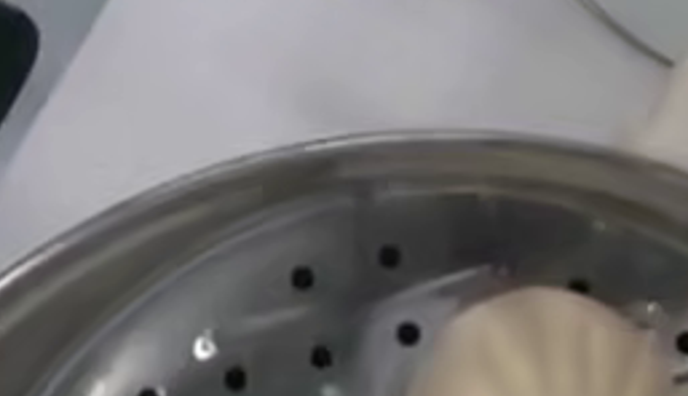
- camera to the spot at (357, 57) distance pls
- 402 mm
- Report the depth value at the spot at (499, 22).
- 395 mm
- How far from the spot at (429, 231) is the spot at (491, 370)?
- 42 mm
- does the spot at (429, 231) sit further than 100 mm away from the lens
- yes
